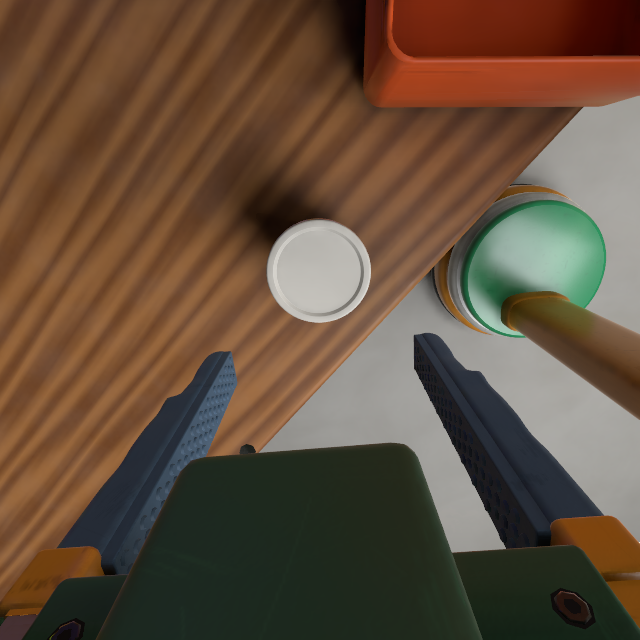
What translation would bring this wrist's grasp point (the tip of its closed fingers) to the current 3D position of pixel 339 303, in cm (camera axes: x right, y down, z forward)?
(1.2, -3.0, 9.6)

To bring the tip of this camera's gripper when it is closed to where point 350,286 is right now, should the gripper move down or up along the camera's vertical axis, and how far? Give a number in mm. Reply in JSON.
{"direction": "up", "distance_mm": 41}

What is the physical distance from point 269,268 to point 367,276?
0.222ft

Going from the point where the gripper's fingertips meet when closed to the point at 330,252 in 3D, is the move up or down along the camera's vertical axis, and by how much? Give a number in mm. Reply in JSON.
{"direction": "up", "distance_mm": 64}

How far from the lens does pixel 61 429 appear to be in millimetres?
383

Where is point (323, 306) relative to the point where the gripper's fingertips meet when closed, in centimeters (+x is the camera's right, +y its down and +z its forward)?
(0.1, -2.7, 9.6)

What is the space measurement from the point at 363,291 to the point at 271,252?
0.069 meters

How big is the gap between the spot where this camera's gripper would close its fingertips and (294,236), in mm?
110

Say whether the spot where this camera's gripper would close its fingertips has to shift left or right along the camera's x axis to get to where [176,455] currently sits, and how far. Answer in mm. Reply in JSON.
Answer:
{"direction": "left", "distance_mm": 42}

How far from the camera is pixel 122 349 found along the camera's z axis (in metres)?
0.352

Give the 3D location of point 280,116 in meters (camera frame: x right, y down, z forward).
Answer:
(-0.030, -0.157, 0.285)

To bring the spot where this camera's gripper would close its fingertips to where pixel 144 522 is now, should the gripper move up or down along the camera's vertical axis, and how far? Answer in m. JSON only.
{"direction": "down", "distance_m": 0.028}

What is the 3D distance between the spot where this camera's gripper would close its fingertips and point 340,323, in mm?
175

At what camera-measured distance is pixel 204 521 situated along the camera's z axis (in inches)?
1.54

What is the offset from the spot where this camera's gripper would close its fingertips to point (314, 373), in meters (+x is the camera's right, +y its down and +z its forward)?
(-0.007, 0.034, 0.191)

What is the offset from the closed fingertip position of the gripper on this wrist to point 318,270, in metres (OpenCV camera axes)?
(-0.003, -0.052, 0.088)

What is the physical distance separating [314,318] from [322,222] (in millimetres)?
67

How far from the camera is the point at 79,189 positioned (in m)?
0.304

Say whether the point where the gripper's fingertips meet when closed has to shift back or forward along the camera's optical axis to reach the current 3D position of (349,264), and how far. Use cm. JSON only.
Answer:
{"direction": "forward", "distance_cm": 8.6}

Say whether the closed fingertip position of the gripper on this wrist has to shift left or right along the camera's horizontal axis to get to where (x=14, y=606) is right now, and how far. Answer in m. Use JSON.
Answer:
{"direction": "left", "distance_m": 0.054}
